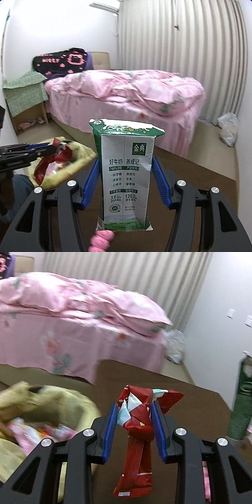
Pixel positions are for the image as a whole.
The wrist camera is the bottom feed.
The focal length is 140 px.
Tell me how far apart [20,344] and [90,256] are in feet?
6.661

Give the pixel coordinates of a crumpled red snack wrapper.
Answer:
[137, 457]

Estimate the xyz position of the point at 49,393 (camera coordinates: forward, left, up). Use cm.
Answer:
(27.9, 17.0, -3.6)

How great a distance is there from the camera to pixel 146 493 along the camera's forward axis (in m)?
0.092

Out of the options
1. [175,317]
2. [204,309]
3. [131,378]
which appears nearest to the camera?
[131,378]

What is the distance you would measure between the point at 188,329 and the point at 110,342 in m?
1.824

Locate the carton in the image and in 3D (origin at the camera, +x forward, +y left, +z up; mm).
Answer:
(243, 409), at (133, -152, -44)

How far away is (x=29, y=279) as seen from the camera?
14.67 inches

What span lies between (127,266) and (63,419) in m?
2.243

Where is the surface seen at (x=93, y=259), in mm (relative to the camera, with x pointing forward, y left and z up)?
(1576, 551, 1863)

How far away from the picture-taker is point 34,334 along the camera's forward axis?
496 mm

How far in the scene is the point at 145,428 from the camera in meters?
0.105

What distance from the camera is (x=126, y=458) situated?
10.2 cm

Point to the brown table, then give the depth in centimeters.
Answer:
[191,405], 39.5 centimeters

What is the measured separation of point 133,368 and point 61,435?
28.5cm

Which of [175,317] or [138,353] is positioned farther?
[175,317]

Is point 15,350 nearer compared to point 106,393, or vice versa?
point 106,393

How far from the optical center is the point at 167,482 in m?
0.179

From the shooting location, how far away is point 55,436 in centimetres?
24.3

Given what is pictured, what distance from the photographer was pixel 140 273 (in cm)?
168.9
